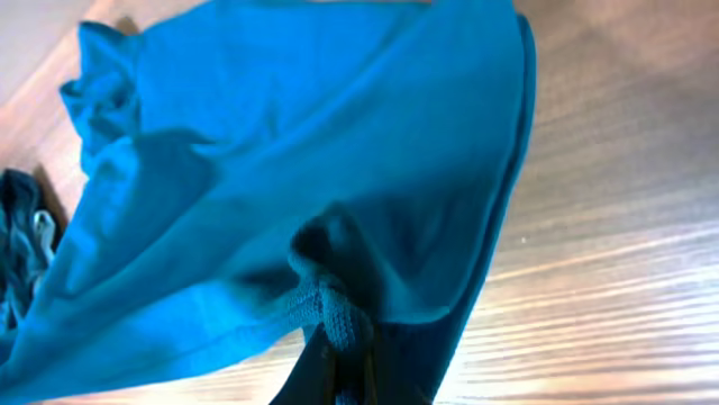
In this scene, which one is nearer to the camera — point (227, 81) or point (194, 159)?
point (227, 81)

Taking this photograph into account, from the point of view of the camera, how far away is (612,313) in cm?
30.7

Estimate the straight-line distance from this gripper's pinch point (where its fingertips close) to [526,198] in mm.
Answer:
273

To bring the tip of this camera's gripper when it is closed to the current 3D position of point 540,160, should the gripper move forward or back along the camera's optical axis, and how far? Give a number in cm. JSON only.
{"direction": "forward", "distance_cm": 21.5}

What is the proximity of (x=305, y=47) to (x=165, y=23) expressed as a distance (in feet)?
0.670

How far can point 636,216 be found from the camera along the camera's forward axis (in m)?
0.288

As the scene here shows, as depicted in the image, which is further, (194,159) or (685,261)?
(194,159)

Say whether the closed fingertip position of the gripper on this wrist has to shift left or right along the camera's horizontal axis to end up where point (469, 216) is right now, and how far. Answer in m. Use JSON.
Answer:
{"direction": "right", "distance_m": 0.102}

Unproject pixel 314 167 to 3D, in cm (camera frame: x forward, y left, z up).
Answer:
(39.0, 4.5, 3.7)

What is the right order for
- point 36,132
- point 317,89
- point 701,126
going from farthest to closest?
point 36,132 → point 317,89 → point 701,126

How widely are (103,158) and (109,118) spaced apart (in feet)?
0.181

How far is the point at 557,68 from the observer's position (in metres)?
0.293

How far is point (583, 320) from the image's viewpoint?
31.7cm

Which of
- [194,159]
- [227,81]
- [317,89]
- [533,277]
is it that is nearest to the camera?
[533,277]

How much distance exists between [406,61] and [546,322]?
10.63 inches

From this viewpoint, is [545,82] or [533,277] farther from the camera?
[533,277]

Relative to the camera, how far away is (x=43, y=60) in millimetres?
574

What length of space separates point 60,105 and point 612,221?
76.3cm

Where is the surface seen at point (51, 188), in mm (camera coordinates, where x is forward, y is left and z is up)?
(634, 537, 23)

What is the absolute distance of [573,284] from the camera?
316 mm

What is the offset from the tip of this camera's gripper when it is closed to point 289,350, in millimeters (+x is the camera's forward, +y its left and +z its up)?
(369, 85, -155)

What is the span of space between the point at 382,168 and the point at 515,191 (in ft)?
0.401

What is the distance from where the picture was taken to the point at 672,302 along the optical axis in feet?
0.945

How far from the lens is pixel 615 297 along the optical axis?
0.304 m

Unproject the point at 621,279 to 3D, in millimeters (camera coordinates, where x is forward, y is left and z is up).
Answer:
(300, -221, -65)

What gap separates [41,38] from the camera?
0.543 meters

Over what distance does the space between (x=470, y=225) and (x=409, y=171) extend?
0.243 feet
